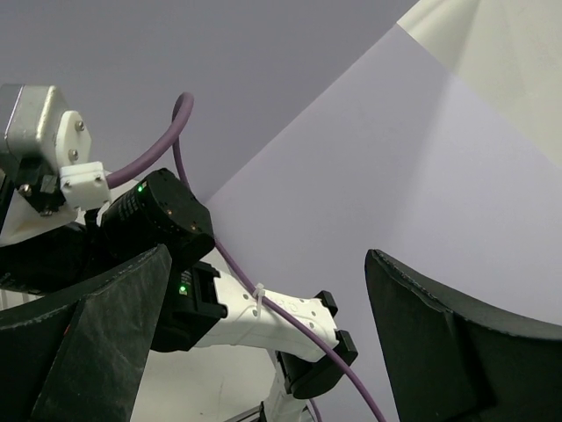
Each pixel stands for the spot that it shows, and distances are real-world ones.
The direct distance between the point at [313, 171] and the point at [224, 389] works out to 659 mm.
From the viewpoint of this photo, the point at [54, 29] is 630 mm away.
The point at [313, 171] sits 1090 mm from the camera.
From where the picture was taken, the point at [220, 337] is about 335 mm away.
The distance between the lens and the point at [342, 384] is 919 mm.
